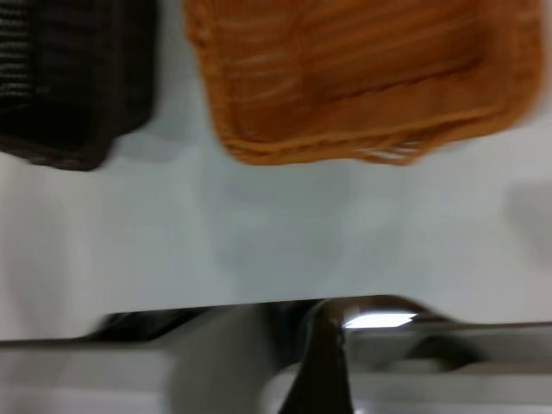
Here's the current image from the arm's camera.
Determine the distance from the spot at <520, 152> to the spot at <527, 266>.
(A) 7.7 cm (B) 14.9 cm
A
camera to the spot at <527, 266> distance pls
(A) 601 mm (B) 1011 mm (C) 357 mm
C
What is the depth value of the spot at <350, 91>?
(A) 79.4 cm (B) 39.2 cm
B
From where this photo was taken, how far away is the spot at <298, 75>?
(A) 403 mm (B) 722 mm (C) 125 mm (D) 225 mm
A
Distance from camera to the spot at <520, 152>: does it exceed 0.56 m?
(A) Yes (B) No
B
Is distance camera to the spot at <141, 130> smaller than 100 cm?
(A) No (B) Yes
B
